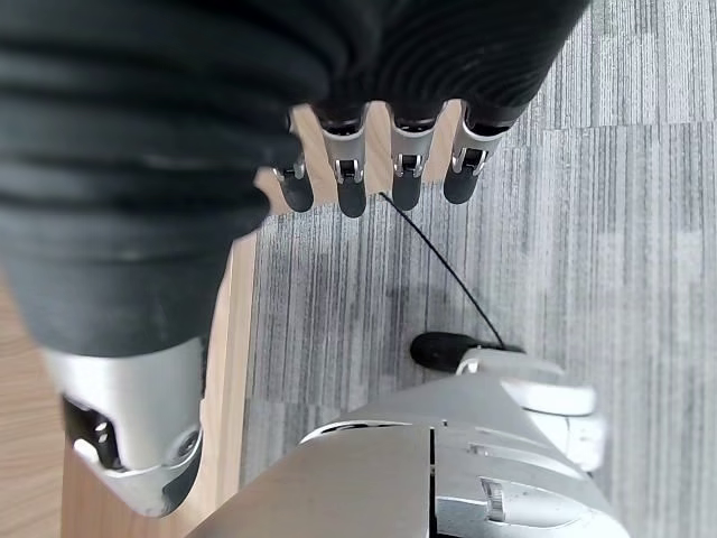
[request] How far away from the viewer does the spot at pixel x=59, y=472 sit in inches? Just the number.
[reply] 23.1
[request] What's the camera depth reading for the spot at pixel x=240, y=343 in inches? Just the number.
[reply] 23.5
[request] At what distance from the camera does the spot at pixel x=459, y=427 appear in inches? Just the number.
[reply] 6.3
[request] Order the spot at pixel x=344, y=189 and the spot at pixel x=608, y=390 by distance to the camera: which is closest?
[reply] spot at pixel x=344, y=189
